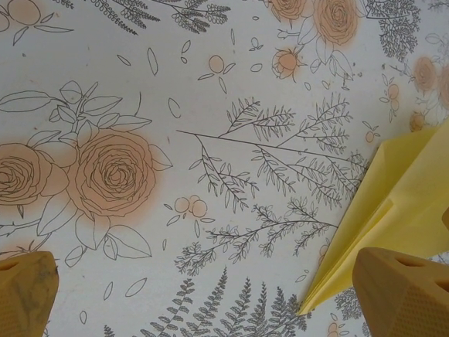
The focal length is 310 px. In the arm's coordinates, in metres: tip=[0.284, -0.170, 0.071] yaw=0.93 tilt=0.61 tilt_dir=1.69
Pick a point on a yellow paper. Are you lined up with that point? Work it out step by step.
Yellow paper: pixel (399, 203)
Going straight down, the gripper lands at: (146, 218)
Offset right in the picture ≈ 0.165 m
Offset up in the picture ≈ -0.007 m (measured parallel to the ground, though from here the point appears above the landing spot)
Picture right, in the arm's axes = (cos(yaw), sin(yaw)) = (cos(0.93), sin(0.93)) = (0.598, 0.802)
Picture up, in the arm's axes = (-sin(yaw), cos(yaw)) = (-0.802, 0.598)
Move = offset right × picture right + offset up × picture up = 0.165 × (0.598, 0.802) + (-0.007) × (-0.802, 0.598) = (0.104, 0.128) m
Goal = tip + move = (0.284, -0.170) + (0.104, 0.128) = (0.388, -0.042) m
Length of the move = √(0.104² + 0.128²) = 0.165 m
Lined up (within 0.02 m)? 0.165 ≥ 0.02, so no
